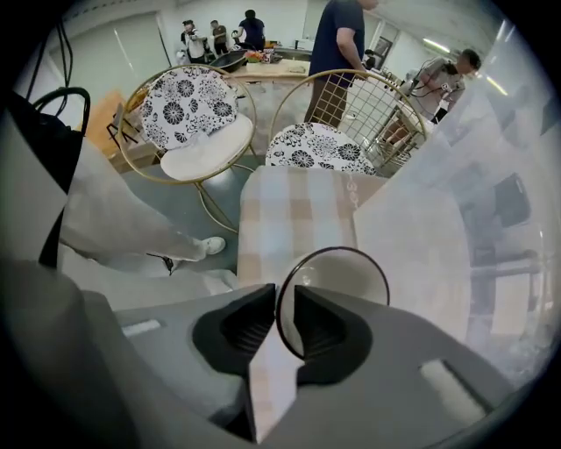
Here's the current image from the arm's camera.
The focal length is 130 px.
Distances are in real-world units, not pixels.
How far is point column 378, row 165 away from point column 229, row 236?
Answer:
Approximately 178.3 centimeters.
Tell me which of point column 307, row 221 and point column 217, row 229 sits nearer to the lens.
Answer:
That's point column 307, row 221.
Where along the depth axis is point column 378, row 165, counting from the camera?
Answer:
Point column 378, row 165 sits about 135.1 centimeters away.
Which is nearer to the camera, would you say: point column 316, row 185 or point column 255, row 275?
Answer:
Should be point column 255, row 275.
the depth at point column 290, row 157?
Answer:
I'd estimate 41.8 centimeters.
